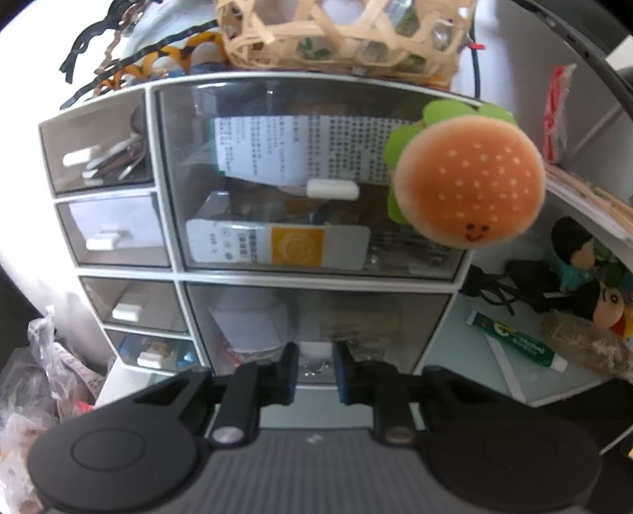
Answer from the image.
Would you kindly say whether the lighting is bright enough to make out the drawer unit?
Yes, the lighting is bright enough to see the drawer unit clearly.
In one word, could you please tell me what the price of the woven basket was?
Unknown
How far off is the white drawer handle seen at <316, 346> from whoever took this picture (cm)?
I'd estimate 16 cm.
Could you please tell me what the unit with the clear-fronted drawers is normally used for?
It is normally used for storing and organizing small items.
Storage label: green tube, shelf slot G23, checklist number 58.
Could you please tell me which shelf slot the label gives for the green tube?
The label gives shelf slot G23.
